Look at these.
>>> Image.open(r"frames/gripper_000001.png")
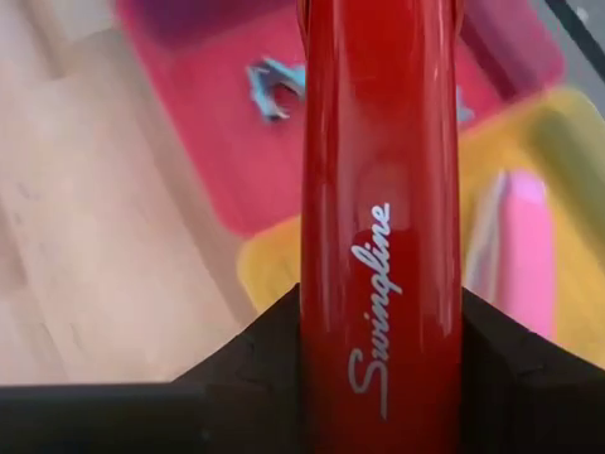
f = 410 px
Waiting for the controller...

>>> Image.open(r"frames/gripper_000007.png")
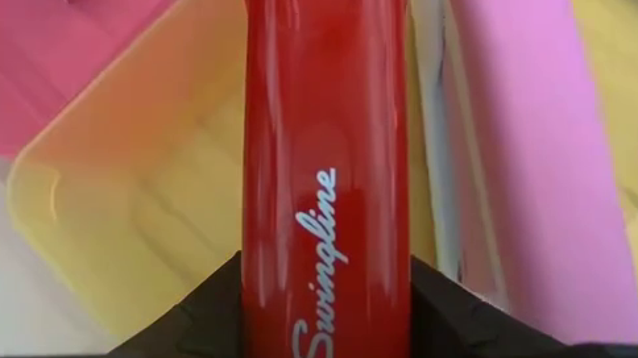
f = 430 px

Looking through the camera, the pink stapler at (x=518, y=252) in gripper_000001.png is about 9.4 inches away.
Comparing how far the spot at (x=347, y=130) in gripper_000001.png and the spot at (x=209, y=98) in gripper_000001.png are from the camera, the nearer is the spot at (x=347, y=130) in gripper_000001.png.
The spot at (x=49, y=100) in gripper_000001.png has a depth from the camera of 12.7 inches.
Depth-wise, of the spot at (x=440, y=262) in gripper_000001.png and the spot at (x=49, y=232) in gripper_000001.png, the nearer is the spot at (x=440, y=262) in gripper_000001.png.
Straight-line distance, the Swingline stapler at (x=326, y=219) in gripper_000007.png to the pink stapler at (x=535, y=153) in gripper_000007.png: 3.3 inches.
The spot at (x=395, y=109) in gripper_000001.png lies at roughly 2.9 inches from the camera.
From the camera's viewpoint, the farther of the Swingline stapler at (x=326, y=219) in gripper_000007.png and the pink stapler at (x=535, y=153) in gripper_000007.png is the pink stapler.
